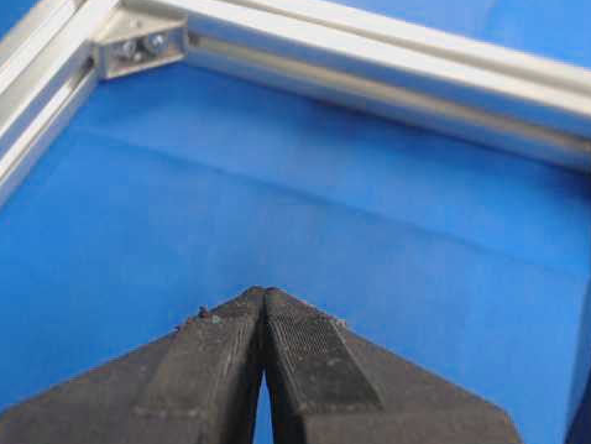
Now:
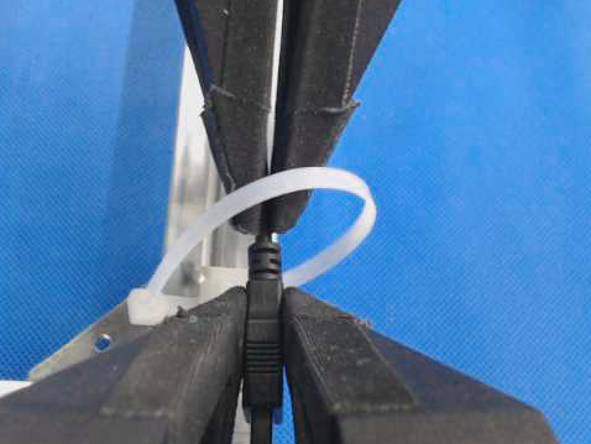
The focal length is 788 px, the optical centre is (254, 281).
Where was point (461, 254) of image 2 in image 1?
out of view
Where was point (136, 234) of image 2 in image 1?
out of view
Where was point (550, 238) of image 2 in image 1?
out of view
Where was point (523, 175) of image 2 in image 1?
out of view
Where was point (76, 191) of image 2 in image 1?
out of view
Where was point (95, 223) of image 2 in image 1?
out of view
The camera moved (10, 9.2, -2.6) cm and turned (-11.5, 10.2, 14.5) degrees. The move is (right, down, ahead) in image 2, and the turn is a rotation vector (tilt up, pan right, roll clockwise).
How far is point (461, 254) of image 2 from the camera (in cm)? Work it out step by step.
In image 1: out of view, so can't triangulate
Estimated depth ≈ 23.9 cm
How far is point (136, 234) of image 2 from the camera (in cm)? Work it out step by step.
In image 1: out of view, so can't triangulate
Estimated depth ≈ 23.3 cm
